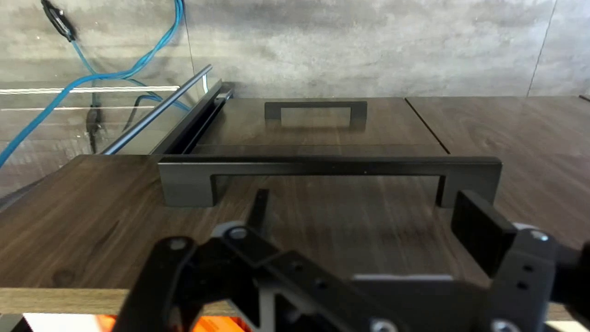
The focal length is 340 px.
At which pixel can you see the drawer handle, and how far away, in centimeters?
(329, 166), 22.0 centimeters

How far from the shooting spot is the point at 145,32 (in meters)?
0.950

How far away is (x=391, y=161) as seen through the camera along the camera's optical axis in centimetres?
21.8

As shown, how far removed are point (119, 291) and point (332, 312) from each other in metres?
0.144

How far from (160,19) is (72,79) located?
34.2 centimetres

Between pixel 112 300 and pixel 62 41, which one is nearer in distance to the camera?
pixel 112 300

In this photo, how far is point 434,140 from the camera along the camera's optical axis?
2.160 feet

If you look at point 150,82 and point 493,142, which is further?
point 150,82

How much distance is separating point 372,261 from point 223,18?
2.944ft

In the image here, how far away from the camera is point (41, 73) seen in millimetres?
1015

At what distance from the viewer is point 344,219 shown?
22.1cm

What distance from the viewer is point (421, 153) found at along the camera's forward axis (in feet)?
1.985

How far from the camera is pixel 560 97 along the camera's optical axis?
884mm

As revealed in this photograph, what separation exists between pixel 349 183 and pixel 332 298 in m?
0.185

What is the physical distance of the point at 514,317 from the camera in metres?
0.071

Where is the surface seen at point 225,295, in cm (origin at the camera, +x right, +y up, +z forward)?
(-2.4, -4.5, 11.7)

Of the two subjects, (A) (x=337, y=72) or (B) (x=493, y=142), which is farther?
(A) (x=337, y=72)

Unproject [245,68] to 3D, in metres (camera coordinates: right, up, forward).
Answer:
(-0.144, 0.284, 0.985)
